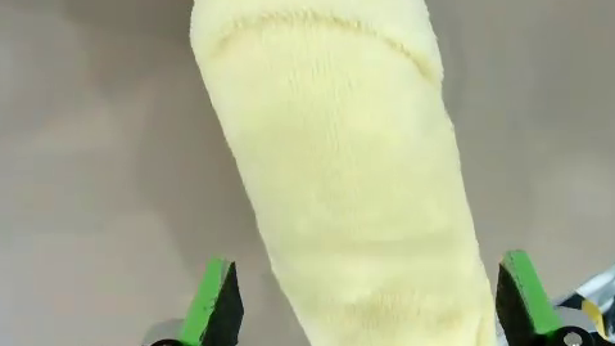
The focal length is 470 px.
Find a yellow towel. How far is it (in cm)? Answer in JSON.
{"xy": [337, 183], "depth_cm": 13.9}
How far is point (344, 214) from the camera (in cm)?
14.3
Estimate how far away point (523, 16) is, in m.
0.222
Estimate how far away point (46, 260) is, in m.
0.177
